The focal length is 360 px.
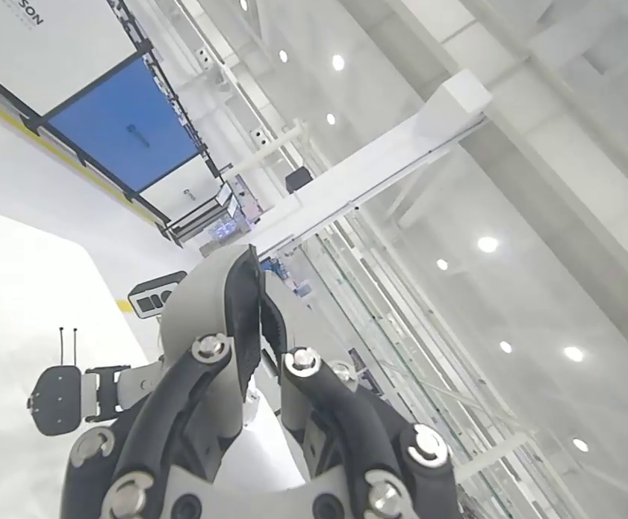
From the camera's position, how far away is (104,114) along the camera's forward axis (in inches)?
91.64

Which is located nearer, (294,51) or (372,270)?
(294,51)

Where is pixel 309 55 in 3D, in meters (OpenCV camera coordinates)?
(-0.086, -2.652, 4.520)

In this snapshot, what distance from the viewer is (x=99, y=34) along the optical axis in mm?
1934

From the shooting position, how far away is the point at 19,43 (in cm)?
171.1

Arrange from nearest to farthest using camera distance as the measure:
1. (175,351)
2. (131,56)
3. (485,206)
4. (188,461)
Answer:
1. (188,461)
2. (175,351)
3. (131,56)
4. (485,206)

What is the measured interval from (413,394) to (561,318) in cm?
232.3

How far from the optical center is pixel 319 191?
12.080 ft

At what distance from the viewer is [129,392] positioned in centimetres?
30.0

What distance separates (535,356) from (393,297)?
1817 mm

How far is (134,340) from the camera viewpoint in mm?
702

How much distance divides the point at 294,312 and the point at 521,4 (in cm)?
343.6

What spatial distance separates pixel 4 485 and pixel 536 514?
6172mm

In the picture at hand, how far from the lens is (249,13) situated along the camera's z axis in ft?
16.326

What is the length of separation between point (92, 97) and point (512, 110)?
3.070 m

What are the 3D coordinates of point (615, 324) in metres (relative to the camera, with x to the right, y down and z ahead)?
(2.619, 0.574, 3.358)

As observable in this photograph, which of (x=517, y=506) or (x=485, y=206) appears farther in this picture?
(x=517, y=506)

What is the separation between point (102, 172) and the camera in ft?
8.881

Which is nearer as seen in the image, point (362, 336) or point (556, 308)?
point (556, 308)

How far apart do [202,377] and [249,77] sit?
234.53 inches

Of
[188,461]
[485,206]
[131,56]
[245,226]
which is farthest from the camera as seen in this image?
[245,226]

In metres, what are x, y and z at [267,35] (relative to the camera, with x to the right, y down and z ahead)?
(-0.684, -3.184, 4.845)

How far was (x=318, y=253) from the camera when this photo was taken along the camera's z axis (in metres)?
5.568
